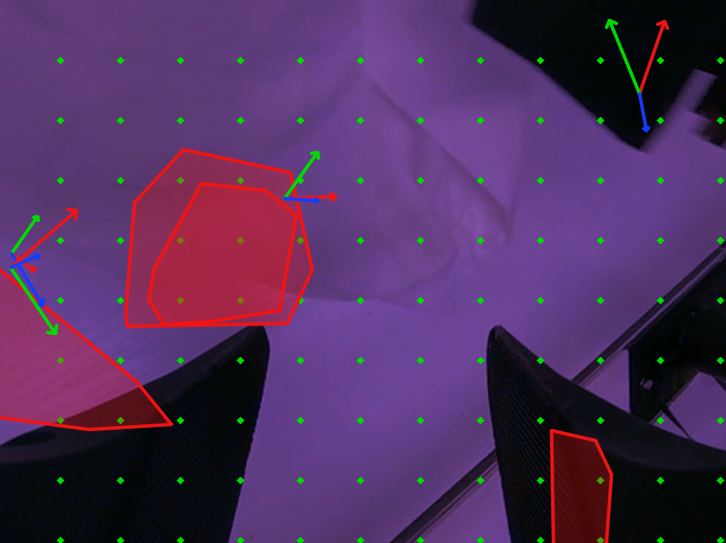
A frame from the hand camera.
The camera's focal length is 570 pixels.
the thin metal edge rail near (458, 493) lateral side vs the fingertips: right
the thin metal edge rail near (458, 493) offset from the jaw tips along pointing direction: 5.2 cm
